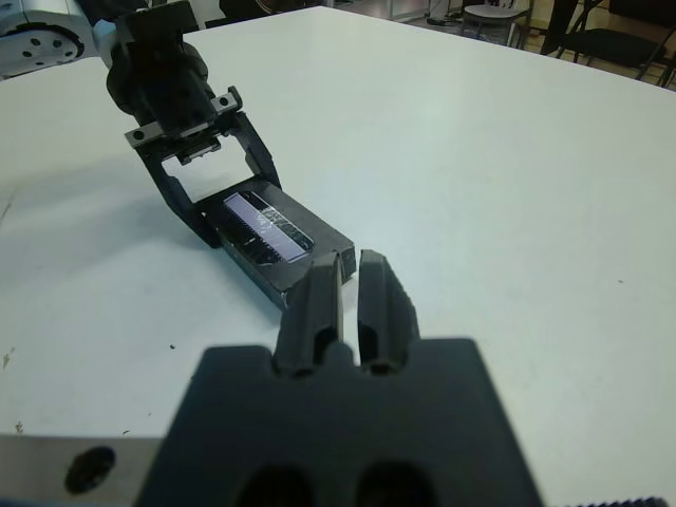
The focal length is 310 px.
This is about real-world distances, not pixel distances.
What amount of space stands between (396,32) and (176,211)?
60.7 cm

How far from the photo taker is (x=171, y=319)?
18.5 cm

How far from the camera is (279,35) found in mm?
618

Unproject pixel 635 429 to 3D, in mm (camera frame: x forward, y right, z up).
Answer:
(139, 131, -72)

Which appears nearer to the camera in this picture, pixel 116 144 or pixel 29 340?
pixel 29 340

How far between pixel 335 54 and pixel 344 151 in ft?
1.049

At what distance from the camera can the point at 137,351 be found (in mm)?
171

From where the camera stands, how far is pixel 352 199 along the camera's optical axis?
0.258 metres

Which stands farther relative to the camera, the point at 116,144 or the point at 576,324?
the point at 116,144

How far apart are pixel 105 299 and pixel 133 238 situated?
0.188 ft

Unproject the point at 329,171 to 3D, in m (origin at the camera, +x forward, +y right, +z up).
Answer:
(0.287, -0.018, 0.091)

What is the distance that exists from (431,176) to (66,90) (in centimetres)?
57.1

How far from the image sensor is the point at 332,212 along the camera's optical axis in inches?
9.74

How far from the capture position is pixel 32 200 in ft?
0.886

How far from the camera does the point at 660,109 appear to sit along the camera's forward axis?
361mm

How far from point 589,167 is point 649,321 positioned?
0.558 ft

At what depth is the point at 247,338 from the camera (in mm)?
175

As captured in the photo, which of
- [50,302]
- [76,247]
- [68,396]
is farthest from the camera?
[76,247]

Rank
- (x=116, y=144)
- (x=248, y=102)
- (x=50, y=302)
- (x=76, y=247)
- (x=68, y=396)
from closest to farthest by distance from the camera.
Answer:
(x=68, y=396)
(x=50, y=302)
(x=76, y=247)
(x=116, y=144)
(x=248, y=102)

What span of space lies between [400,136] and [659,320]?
260 millimetres

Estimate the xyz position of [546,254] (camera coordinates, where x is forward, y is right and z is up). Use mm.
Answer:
(213, 135, 12)

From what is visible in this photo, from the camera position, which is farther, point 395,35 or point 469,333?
point 395,35

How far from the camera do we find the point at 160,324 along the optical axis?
18.2cm
